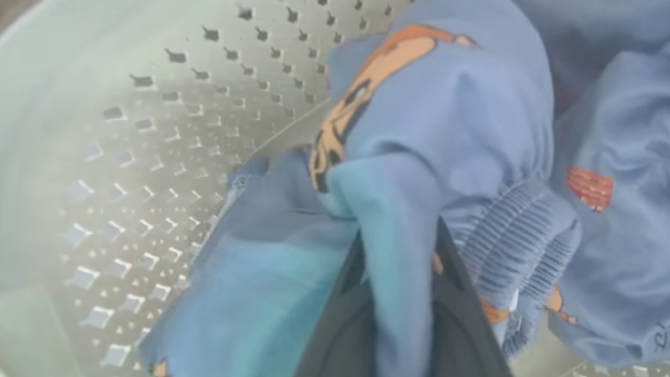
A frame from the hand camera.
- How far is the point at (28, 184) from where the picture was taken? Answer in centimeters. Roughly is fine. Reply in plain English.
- Seen from the camera, the point at (28, 184) lies at a depth of 12 cm.
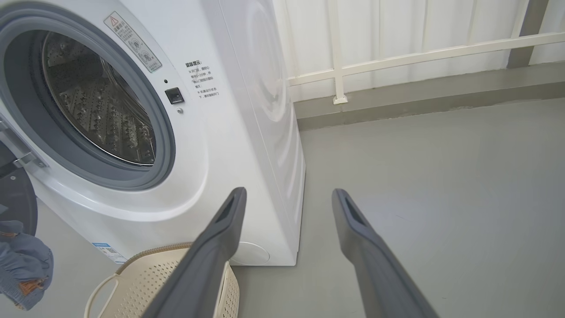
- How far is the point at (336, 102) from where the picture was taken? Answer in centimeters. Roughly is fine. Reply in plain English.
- Seen from the camera, the point at (336, 102) lies at a depth of 108 cm.
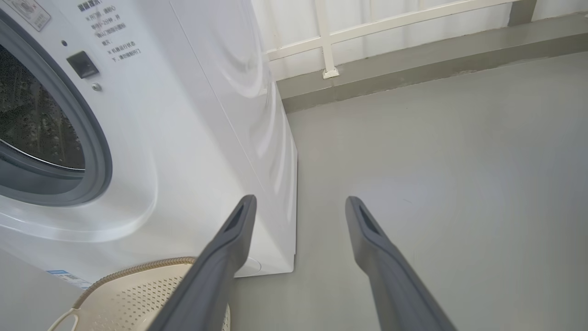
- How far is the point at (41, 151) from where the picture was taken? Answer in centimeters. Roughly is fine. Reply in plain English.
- Seen from the camera, the point at (41, 151) lies at a depth of 38 cm.
